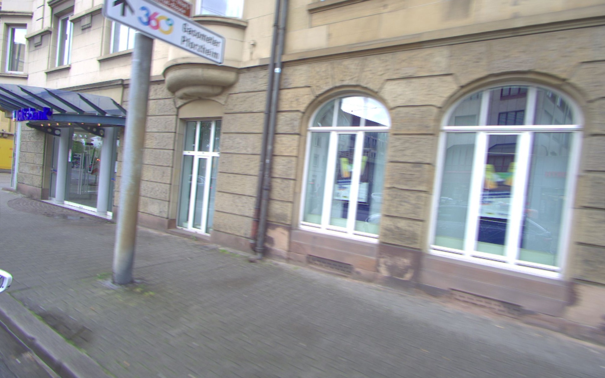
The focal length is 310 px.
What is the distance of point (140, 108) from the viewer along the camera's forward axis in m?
3.72

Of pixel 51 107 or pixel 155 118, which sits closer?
pixel 155 118

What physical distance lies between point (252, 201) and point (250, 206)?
0.11 meters

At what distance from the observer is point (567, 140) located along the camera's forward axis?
157 inches

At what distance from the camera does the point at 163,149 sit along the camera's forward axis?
24.1ft

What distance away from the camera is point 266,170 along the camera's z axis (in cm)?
571

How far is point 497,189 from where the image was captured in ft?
14.2

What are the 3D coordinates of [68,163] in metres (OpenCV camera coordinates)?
(-7.96, -1.12, 10.54)

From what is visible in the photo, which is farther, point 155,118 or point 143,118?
point 155,118

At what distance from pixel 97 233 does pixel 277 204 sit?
4.06 metres

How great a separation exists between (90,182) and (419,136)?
12921 millimetres

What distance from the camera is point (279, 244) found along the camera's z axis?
5.53 meters

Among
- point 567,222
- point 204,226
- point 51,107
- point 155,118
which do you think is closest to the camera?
point 567,222

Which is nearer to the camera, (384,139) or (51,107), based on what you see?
(384,139)

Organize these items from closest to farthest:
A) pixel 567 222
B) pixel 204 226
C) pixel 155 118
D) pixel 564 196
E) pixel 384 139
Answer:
pixel 567 222, pixel 564 196, pixel 384 139, pixel 204 226, pixel 155 118

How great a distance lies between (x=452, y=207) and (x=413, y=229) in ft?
2.76

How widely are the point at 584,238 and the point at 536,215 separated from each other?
0.77 meters

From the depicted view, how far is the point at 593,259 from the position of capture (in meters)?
3.36

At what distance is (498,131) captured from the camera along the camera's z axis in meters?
4.00

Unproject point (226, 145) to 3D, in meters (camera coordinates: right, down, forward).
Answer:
(-1.56, -1.01, 6.25)

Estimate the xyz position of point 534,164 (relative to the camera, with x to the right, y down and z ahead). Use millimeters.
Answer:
(3036, -423, 4098)

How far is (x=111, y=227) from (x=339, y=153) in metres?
5.72

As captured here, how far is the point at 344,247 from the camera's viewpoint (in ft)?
16.1
